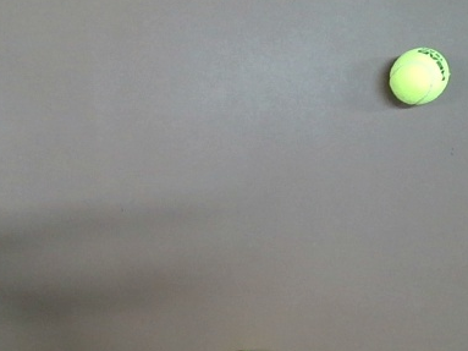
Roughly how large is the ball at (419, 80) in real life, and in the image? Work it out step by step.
True size ≈ 6.6 cm
Edges: (419, 48), (419, 104)
Apparent size = 104 − 48 = 56 px
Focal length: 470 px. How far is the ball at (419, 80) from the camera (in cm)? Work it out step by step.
Depth = focal length × true size ÷ apparent size = 470 × 6.6 ÷ 56 = 55.4 cm
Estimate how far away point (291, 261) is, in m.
0.661
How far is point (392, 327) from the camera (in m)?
0.675
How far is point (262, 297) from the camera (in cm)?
67.1
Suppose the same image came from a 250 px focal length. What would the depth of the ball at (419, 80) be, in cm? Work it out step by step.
Depth = focal length × true size ÷ apparent size = 250 × 6.6 ÷ 56 = 29.5 cm
